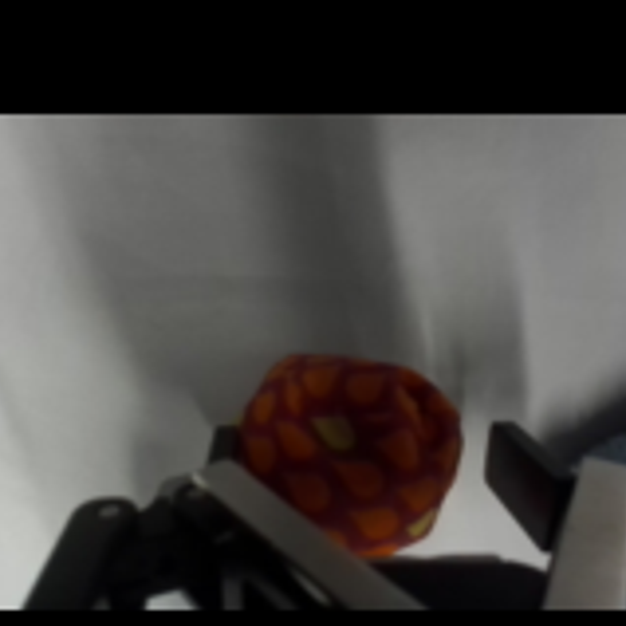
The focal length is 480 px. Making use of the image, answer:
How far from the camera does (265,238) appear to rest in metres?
0.165

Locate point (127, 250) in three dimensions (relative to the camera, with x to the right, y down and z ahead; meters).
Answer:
(-0.062, -0.021, 0.158)

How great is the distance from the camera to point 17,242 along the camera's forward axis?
6.02 inches

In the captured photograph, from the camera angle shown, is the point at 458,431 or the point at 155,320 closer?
the point at 458,431

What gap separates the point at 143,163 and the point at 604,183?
0.156 meters

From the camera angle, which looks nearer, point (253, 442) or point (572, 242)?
point (253, 442)

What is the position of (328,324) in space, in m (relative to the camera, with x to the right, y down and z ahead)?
(0.005, 0.004, 0.171)

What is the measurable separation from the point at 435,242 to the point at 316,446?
0.086 metres

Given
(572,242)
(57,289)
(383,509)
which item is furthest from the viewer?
(572,242)

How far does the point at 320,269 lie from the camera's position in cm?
16.9

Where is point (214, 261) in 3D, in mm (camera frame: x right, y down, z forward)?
(-34, -17, 163)

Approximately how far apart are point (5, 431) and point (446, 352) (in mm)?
162

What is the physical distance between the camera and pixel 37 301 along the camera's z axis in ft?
0.510

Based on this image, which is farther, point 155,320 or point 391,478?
point 155,320

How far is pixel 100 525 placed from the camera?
87 millimetres

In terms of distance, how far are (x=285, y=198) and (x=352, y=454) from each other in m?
0.087

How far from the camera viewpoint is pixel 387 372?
140mm

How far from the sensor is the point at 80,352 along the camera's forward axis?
15.9 cm

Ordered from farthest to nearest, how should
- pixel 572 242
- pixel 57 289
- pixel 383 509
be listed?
pixel 572 242
pixel 57 289
pixel 383 509

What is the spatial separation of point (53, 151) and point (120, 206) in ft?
0.085

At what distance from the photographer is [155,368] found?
0.537 ft

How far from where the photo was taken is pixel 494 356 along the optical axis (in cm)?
18.1

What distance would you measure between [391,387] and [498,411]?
0.227 ft
